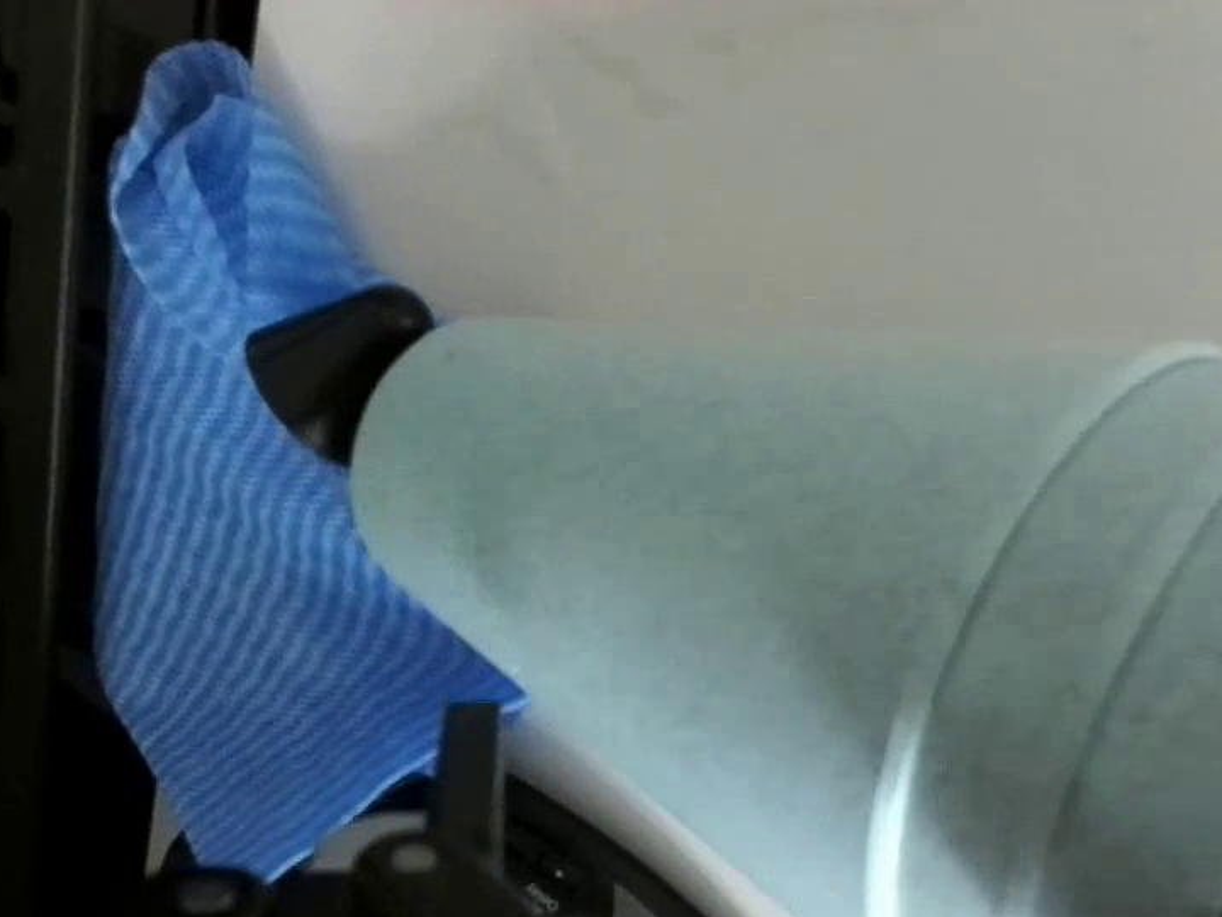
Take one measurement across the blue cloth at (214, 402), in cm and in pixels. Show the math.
Real span ≈ 14.5 cm
Edge pixels: (125, 137), (354, 814)
Apparent span = √((354 − 125)² + (814 − 137)²) = 715 px
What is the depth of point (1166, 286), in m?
0.196
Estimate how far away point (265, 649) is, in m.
0.287
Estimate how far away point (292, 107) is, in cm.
27.8
